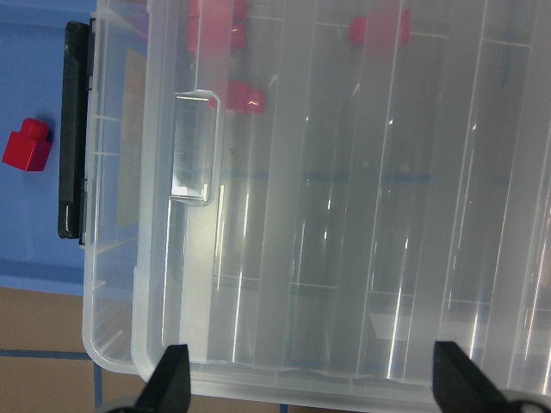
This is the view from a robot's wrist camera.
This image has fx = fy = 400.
side offset from the jaws to the red block near x=27, y=148 ... 295 mm to the left
Camera frame vertical offset sign from the tool axis for the red block near x=27, y=148 ... Up
measured depth of the red block near x=27, y=148 ... 447 mm
